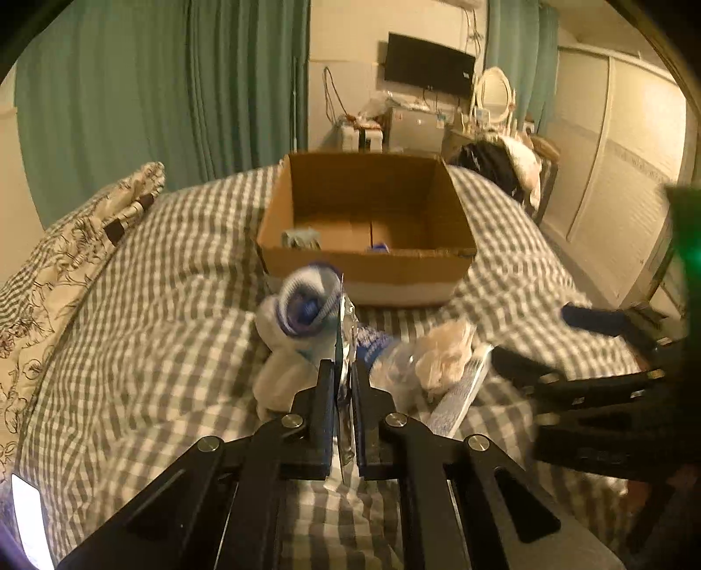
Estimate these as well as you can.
Query: Estimate the distance that separates the surface at (561,235) and the surface at (200,390).
Result: approx. 279.1 cm
Query: Give me the depth of the surface at (381,377).
Result: approx. 21.2 cm
Query: What's the depth of the surface at (200,390) in this frame?
Result: approx. 17.2 cm
